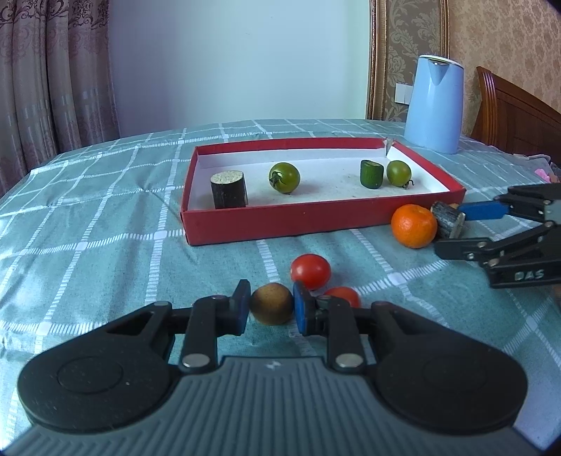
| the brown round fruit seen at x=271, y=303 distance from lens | 14 cm. |
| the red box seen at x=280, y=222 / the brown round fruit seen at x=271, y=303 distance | 10 cm. |
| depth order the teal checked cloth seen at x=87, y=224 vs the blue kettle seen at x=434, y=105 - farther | The blue kettle. |
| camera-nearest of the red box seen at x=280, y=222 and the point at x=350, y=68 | The red box seen at x=280, y=222. |
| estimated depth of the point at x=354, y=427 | 4 cm. |
